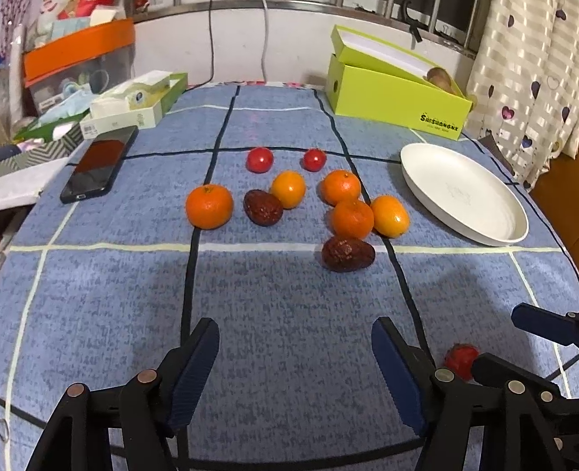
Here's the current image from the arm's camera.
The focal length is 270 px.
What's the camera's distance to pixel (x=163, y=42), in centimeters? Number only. 52.1
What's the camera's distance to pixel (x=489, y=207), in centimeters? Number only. 28.2
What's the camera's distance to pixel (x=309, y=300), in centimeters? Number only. 18.1
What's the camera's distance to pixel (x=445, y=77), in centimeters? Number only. 40.8
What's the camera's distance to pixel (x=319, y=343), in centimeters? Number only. 15.9
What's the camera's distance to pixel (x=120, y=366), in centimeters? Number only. 13.2
